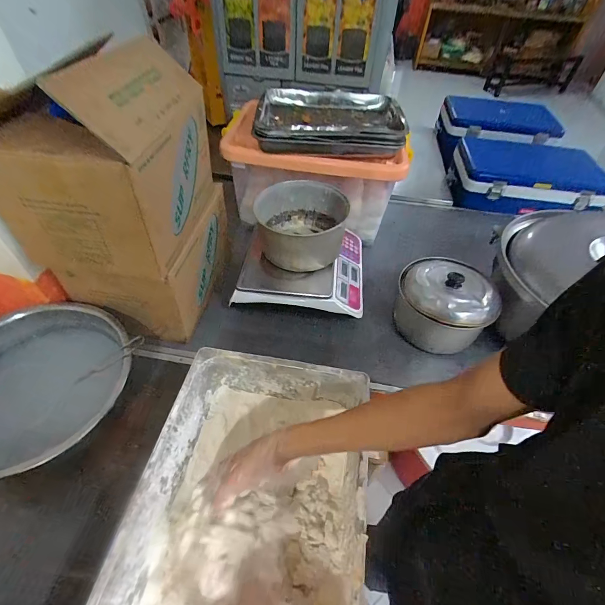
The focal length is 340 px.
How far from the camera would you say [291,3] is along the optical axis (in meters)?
0.927

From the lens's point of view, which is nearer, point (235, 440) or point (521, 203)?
point (235, 440)

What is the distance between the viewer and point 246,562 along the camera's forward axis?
1.428 feet

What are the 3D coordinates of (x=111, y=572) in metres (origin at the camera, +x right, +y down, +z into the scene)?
(-0.246, 0.348, 0.435)

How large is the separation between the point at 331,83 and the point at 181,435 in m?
1.017

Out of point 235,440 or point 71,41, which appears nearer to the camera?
point 235,440

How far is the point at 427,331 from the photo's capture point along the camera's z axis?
2.760ft

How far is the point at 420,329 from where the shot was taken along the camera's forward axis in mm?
845

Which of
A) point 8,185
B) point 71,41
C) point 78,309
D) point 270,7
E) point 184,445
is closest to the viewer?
point 8,185

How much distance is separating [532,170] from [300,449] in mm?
1584

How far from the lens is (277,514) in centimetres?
49.8

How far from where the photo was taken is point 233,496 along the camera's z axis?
465mm

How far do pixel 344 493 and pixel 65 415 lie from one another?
23.05 inches

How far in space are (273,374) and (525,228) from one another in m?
0.750

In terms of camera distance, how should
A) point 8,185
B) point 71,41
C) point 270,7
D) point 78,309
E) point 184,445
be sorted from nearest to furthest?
point 8,185 → point 184,445 → point 78,309 → point 71,41 → point 270,7

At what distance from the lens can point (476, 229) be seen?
1.227m

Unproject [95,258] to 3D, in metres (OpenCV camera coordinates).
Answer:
(-0.389, -0.084, 0.635)

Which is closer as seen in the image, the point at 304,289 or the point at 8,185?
the point at 8,185

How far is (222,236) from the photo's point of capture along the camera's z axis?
2.869 ft

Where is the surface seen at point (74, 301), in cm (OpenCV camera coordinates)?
(-47.4, -0.1, 70.3)

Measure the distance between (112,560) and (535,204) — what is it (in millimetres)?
1483

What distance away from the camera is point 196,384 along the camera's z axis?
2.103 ft
